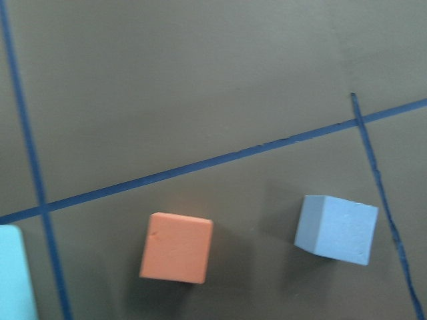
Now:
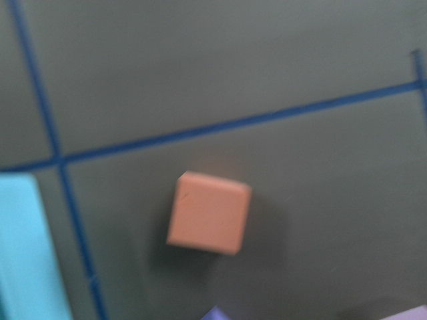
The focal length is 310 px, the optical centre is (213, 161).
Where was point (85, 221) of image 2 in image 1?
[66, 264]
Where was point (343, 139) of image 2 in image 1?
[298, 173]
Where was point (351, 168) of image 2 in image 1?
[308, 198]
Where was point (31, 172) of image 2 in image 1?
[16, 223]
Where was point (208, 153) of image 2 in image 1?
[178, 193]
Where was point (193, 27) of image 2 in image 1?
[159, 85]
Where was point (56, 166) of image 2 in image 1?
[40, 215]
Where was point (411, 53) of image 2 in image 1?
[350, 95]
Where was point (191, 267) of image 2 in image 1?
[168, 302]
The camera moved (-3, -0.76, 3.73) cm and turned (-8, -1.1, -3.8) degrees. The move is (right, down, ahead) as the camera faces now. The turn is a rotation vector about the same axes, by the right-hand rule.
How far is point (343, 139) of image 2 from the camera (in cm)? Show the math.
Match in image 1: (298, 173)
Lens distortion: small
Without the rotation = (298, 173) rotated by (8, 1.1, 3.8) degrees = (305, 135)
Parallax in x = 305 - 343 = -38 px
Pixels from centre = 305 - 213 = 92 px
Depth = (focal length * move right - pixels from centre * move ahead) / parallax = (310 * (-3) - 92 * 3.73) / (-38) = (-930 - 343.16) / (-38) = -1273.16 / (-38) = 33.5 cm
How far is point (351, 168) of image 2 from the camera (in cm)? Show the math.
Match in image 1: (308, 198)
Lens distortion: small
Without the rotation = (308, 198) rotated by (8, 1.1, 3.8) degrees = (313, 161)
Parallax in x = 313 - 351 = -38 px
Pixels from centre = 313 - 213 = 100 px
Depth = (focal length * move right - pixels from centre * move ahead) / parallax = (310 * (-3) - 100 * 3.73) / (-38) = (-930 - 373) / (-38) = -1303 / (-38) = 34.3 cm
